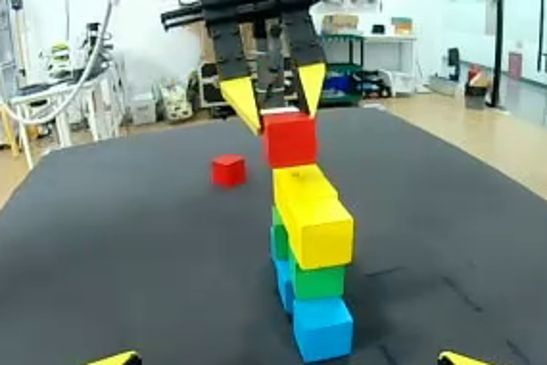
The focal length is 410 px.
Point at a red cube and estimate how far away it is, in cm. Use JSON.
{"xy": [288, 133], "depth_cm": 24.5}
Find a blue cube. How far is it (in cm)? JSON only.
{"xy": [323, 325], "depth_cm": 23.0}
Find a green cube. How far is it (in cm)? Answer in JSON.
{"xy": [315, 283], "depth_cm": 24.3}
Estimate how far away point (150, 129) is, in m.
3.650
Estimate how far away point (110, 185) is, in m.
0.497
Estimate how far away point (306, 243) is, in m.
0.222
